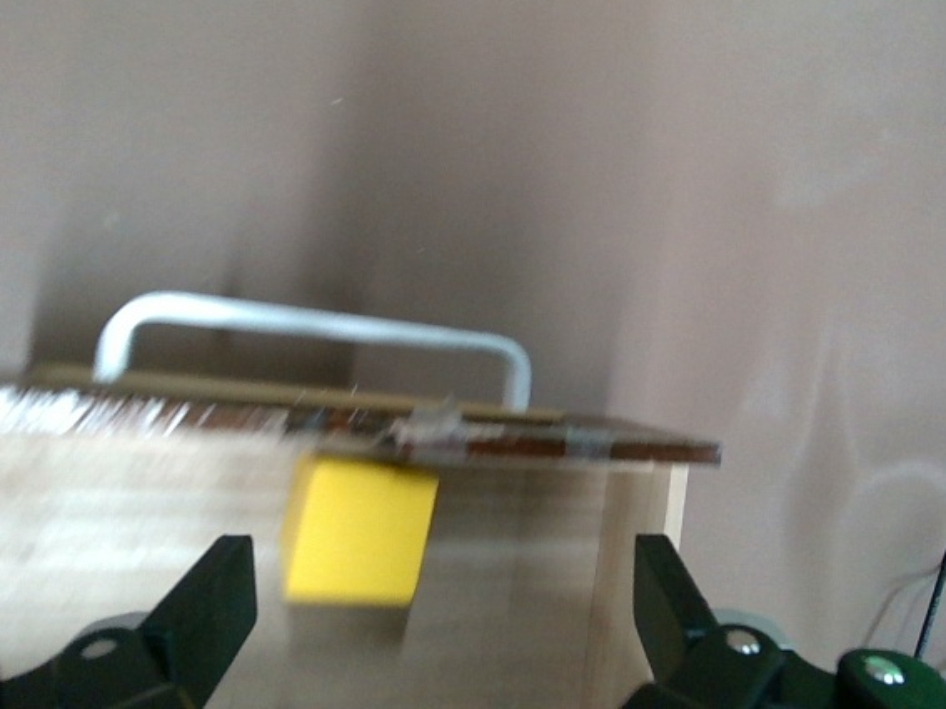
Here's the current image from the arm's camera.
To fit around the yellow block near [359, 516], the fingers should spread 0.06 m.
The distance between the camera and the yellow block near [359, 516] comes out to 0.25 m.
